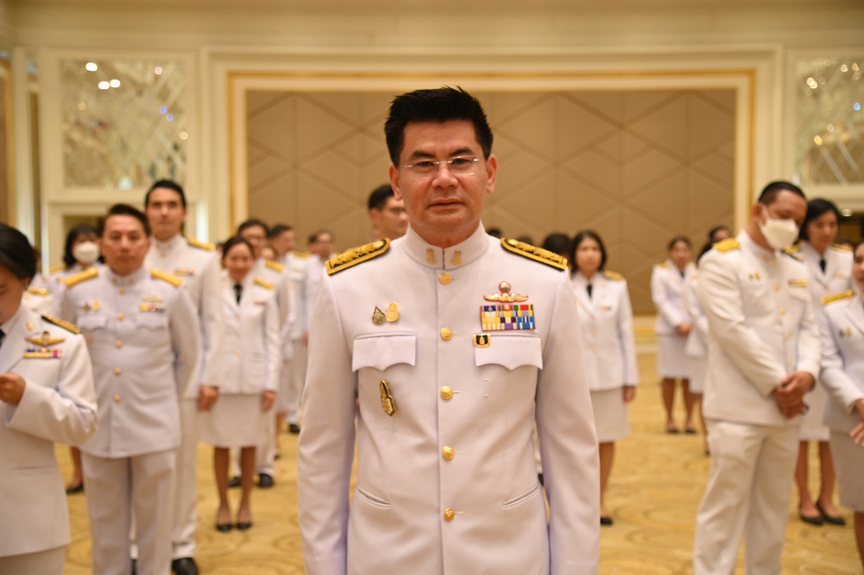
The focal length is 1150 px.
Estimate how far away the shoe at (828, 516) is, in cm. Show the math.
Edges: (815, 504), (845, 525)
Physical size parallel to the image plane ≈ 19.2 cm
Apparent size = √((845 − 815)² + (525 − 504)²) = 37 px
Depth = focal length × physical size ÷ apparent size = 1150 × 19.2 ÷ 37 = 596.8 cm
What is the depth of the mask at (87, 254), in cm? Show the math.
Edges: (72, 252), (99, 252)
Physical size parallel to the image plane ≈ 16.3 cm
Apparent size = 99 − 72 = 27 px
Depth = focal length × physical size ÷ apparent size = 1150 × 16.3 ÷ 27 = 694.3 cm
